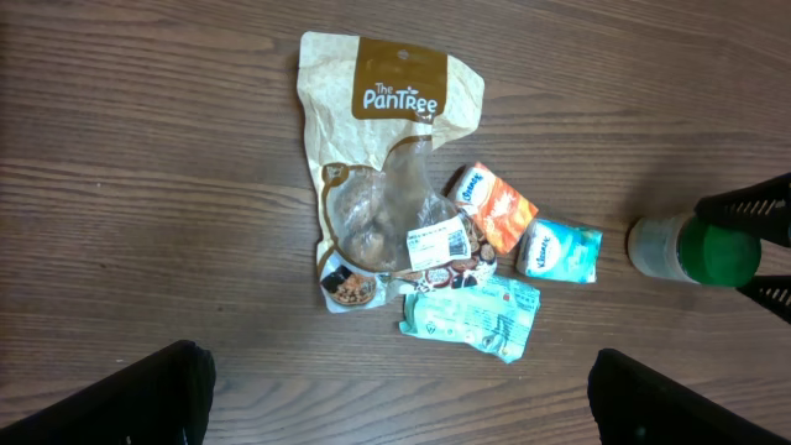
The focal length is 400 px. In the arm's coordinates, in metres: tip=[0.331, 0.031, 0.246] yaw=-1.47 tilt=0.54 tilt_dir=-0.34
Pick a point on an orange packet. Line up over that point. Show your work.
Orange packet: at (487, 198)
Where the gripper would land: (322, 273)
Gap right in the picture: about 0.139 m
Gap up in the picture: about 0.063 m
Picture right, in the arm's axes = (cos(yaw), sin(yaw)) = (cos(-1.47), sin(-1.47)) = (0.101, -0.995)
Picture up, in the arm's axes = (-sin(yaw), cos(yaw)) = (0.995, 0.101)
Move = gap right * picture right + gap up * picture up = 0.139 * (0.101, -0.995) + 0.063 * (0.995, 0.101) = (0.077, -0.132) m
Goal = tip + move = (0.331, 0.031) + (0.077, -0.132) = (0.408, -0.101) m
Distance to move = sqrt(0.077^2 + (-0.132)^2) = 0.153 m
Already lined up (within 0.02 m)? 0.153 >= 0.02, so no
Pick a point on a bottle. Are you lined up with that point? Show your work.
Bottle: at (682, 249)
Where the gripper would land: (322, 273)
Gap right in the picture: about 0.308 m
Gap up in the picture: about 0.020 m
Picture right, in the arm's axes = (cos(yaw), sin(yaw)) = (cos(-1.47), sin(-1.47)) = (0.101, -0.995)
Picture up, in the arm's axes = (-sin(yaw), cos(yaw)) = (0.995, 0.101)
Move = gap right * picture right + gap up * picture up = 0.308 * (0.101, -0.995) + 0.020 * (0.995, 0.101) = (0.051, -0.304) m
Goal = tip + move = (0.331, 0.031) + (0.051, -0.304) = (0.382, -0.273) m
Distance to move = sqrt(0.051^2 + (-0.304)^2) = 0.308 m
Lined up (within 0.02 m)? 0.308 >= 0.02, so no
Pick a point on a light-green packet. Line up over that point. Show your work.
Light-green packet: at (478, 315)
Where the gripper would land: (322, 273)
Gap right in the picture: about 0.133 m
Gap up in the picture: about -0.039 m
Picture right, in the arm's axes = (cos(yaw), sin(yaw)) = (cos(-1.47), sin(-1.47)) = (0.101, -0.995)
Picture up, in the arm's axes = (-sin(yaw), cos(yaw)) = (0.995, 0.101)
Move = gap right * picture right + gap up * picture up = 0.133 * (0.101, -0.995) + (-0.039) * (0.995, 0.101) = (-0.025, -0.136) m
Goal = tip + move = (0.331, 0.031) + (-0.025, -0.136) = (0.306, -0.105) m
Distance to move = sqrt((-0.025)^2 + (-0.136)^2) = 0.138 m
Already lined up (within 0.02 m)? 0.138 >= 0.02, so no
